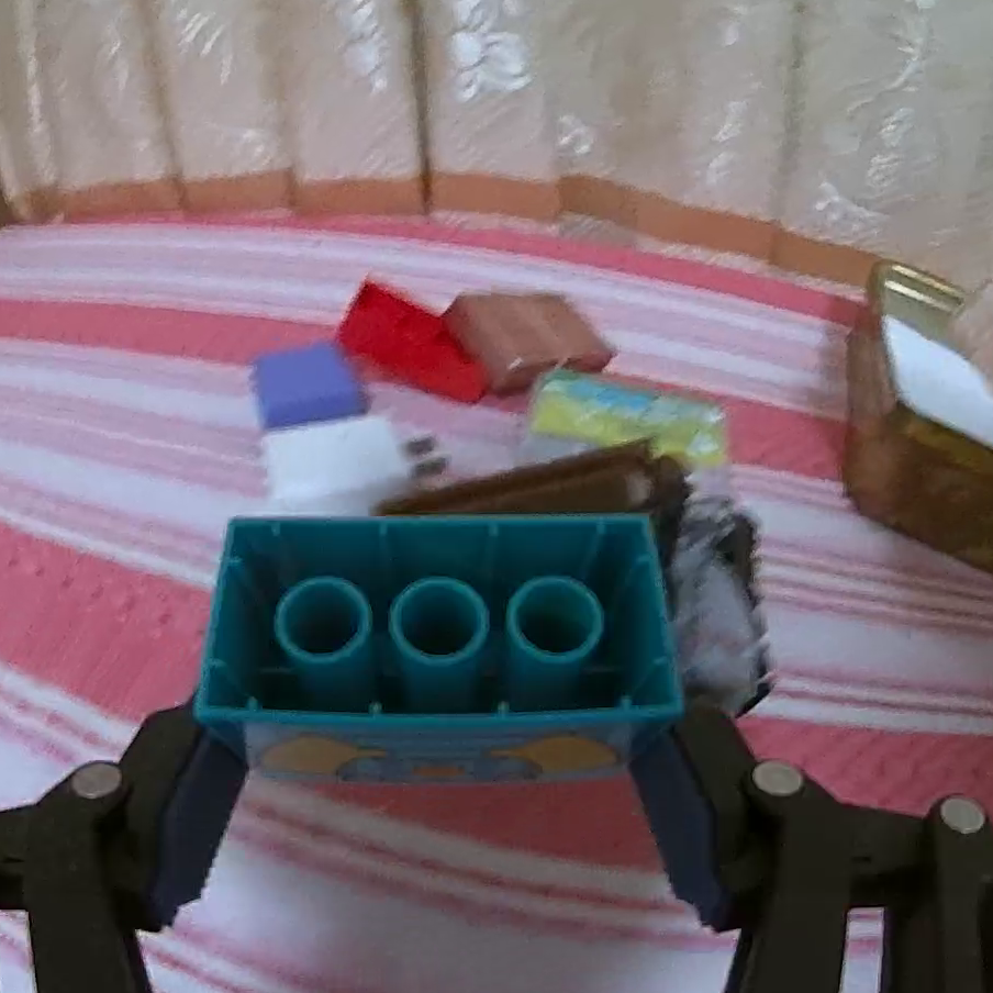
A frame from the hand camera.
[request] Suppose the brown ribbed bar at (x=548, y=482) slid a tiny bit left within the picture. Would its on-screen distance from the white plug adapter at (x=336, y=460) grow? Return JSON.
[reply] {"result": "no"}
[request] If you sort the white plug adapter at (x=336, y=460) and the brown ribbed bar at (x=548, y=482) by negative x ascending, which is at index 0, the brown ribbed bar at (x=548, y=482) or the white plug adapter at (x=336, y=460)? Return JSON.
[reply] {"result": "the brown ribbed bar"}
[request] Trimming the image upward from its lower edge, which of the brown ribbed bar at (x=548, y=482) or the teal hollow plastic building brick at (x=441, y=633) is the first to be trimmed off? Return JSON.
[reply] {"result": "the teal hollow plastic building brick"}
